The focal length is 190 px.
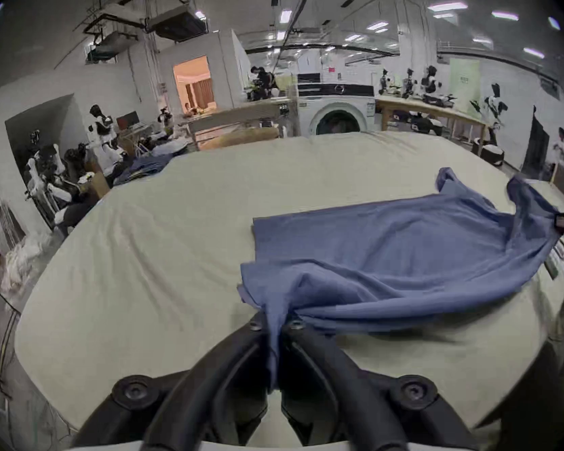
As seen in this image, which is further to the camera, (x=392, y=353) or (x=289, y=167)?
(x=289, y=167)

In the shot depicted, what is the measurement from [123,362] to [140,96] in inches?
253.40

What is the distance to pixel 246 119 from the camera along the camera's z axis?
4.202 ft

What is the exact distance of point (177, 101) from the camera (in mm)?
4622

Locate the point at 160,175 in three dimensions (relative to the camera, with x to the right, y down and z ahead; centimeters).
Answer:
(-51.9, -22.0, 70.3)

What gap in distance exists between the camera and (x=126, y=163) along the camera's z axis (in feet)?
8.152

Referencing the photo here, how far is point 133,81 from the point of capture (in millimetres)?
3362

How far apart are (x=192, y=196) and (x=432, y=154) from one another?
0.950 m

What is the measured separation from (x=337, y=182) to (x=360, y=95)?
3.605ft

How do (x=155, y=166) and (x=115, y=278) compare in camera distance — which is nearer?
(x=115, y=278)

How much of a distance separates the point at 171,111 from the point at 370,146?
6.440m

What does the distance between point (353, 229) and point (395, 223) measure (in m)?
0.098

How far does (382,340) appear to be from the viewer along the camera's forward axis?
0.185 m

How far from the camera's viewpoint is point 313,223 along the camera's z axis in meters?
0.320

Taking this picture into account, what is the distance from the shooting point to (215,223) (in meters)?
0.391

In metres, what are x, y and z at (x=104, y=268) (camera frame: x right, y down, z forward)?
(-0.392, 0.095, 0.301)

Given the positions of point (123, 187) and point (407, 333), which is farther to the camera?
point (123, 187)

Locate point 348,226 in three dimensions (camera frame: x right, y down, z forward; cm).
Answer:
(10.2, 0.1, 28.9)

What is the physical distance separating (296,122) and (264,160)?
799mm

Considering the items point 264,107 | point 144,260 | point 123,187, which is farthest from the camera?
point 264,107

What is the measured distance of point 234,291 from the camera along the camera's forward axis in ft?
0.860

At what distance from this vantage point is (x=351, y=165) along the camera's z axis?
0.566m

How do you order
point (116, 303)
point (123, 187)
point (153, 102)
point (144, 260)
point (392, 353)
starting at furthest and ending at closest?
point (153, 102) → point (123, 187) → point (144, 260) → point (116, 303) → point (392, 353)
